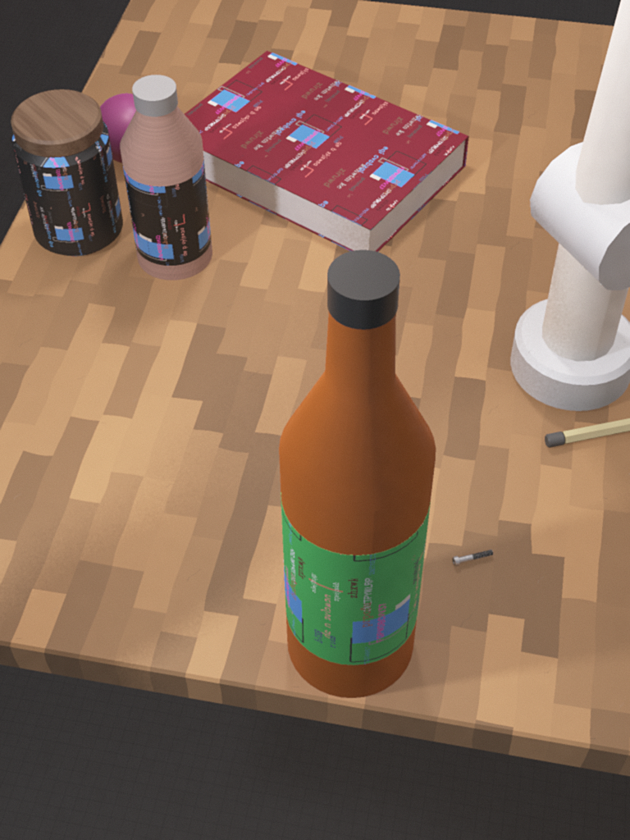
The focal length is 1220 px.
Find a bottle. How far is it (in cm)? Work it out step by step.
Location: (355, 495)
Edge pixels: (280, 474), (433, 474)
Span in pixels = 433 - 280 = 153 px
True span ~ 7.3 cm
Depth = focal length * true span / span in pixels = 1220 * 7.3 / 153 = 58.2 cm
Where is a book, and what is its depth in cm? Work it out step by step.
Location: (324, 152)
Edge pixels: (198, 103), (429, 201)
Span in pixels = sqrt((429 - 198)**2 + (201 - 103)**2) = 251 px
True span ~ 21.3 cm
Depth = focal length * true span / span in pixels = 1220 * 21.3 / 251 = 103.5 cm
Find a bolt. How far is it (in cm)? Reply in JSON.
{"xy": [471, 557], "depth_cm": 76.3}
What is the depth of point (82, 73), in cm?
237.3
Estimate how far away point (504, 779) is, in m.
1.449
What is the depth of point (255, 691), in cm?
71.5
